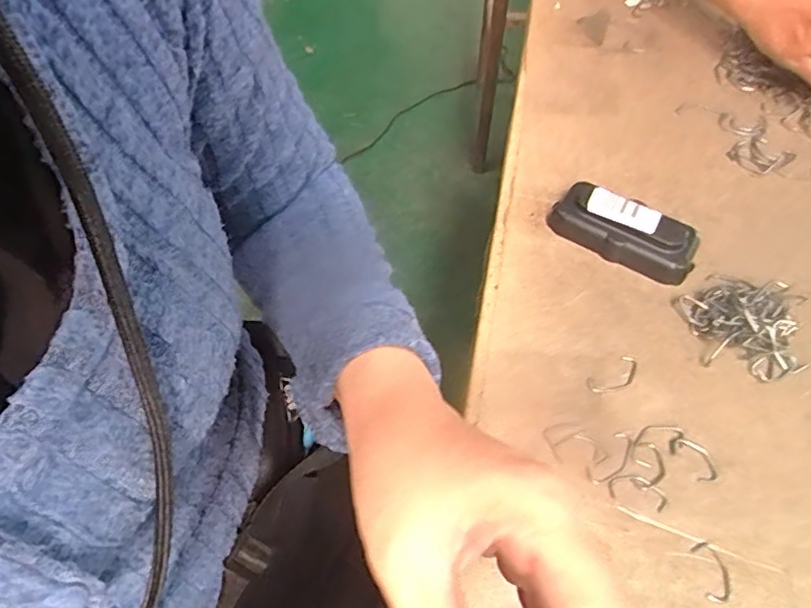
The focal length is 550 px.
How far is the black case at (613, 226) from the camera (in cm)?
42.9
